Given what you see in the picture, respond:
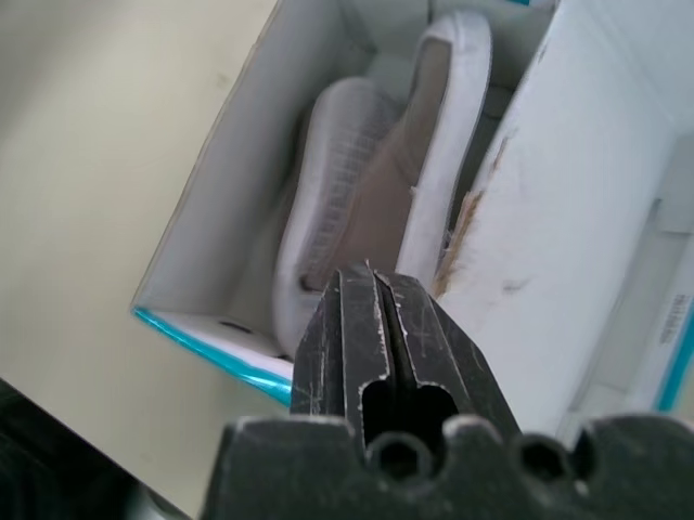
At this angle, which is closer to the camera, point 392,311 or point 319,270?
point 392,311

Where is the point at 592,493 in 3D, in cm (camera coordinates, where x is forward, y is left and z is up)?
(5.0, -2.9, -2.8)

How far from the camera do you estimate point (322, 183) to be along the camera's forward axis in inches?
8.32

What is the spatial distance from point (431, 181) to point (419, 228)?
0.021 metres

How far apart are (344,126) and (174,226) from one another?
0.099 meters

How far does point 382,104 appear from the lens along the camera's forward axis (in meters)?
0.240

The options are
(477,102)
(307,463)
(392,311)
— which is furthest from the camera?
(477,102)

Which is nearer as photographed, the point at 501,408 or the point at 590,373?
the point at 501,408

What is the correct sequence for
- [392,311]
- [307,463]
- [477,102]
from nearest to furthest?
[307,463] → [392,311] → [477,102]

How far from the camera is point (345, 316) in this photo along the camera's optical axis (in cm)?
7.0

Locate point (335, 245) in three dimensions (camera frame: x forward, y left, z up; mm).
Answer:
(215, 3, 7)

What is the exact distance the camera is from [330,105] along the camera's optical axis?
220 mm

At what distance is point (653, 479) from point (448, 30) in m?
0.182

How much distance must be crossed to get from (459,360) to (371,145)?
183 mm

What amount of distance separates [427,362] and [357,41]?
0.846 ft

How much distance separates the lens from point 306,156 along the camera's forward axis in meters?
0.217

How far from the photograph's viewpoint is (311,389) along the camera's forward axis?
6.3cm

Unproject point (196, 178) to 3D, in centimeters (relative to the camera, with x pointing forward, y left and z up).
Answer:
(19.3, 6.5, 3.6)

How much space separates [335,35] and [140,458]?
276 millimetres

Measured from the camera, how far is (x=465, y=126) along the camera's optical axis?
17.4 centimetres

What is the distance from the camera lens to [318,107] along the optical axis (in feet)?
0.729

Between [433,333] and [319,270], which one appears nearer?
[433,333]

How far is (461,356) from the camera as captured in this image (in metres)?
0.066
